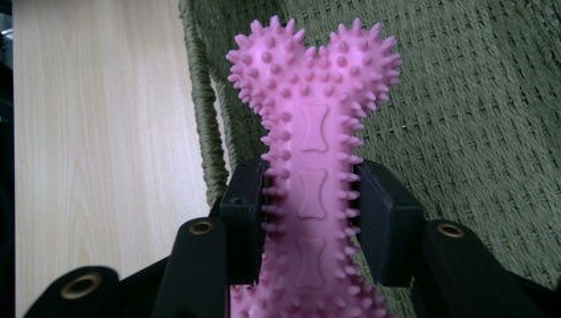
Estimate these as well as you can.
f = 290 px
The depth of the point at (396,29) is 256 mm.
The depth of the point at (417,78) is 244 mm.
The depth of the point at (226,92) is 198 mm.
The depth of the point at (180,27) is 298 mm.
The depth of the point at (371,200) is 77 mm.
The depth of the point at (539,150) is 218 mm.
